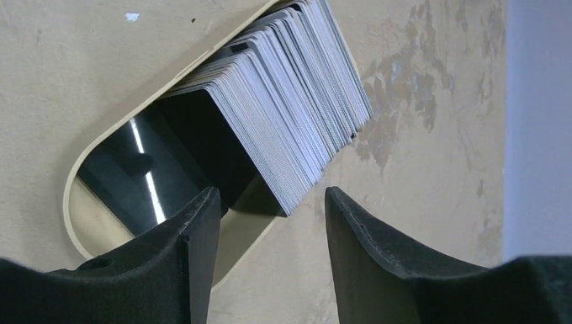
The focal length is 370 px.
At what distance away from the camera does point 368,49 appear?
0.31 meters

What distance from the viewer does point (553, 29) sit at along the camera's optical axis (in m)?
0.46

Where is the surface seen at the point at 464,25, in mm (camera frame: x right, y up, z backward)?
(198, 151, -406)

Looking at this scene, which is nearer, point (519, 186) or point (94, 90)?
point (94, 90)

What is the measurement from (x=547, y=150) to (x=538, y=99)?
2.71 inches

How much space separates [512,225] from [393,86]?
0.36 meters

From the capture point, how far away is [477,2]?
41.7 cm

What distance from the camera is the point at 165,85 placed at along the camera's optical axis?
16.6 cm

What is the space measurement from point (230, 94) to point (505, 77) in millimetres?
449

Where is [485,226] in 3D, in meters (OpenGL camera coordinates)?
(0.270, -0.088, -0.501)

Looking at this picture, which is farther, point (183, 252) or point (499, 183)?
point (499, 183)

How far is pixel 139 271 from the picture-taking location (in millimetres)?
65

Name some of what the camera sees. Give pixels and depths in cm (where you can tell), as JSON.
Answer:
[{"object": "tan oval tin", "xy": [85, 171]}, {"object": "credit cards", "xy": [291, 91], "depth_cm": 19.2}]

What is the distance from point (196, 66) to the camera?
17.4 cm

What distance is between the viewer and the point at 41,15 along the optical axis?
0.17m

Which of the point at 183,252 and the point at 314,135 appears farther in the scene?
the point at 314,135

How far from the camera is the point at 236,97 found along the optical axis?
0.17 m

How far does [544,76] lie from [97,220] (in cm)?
54.0
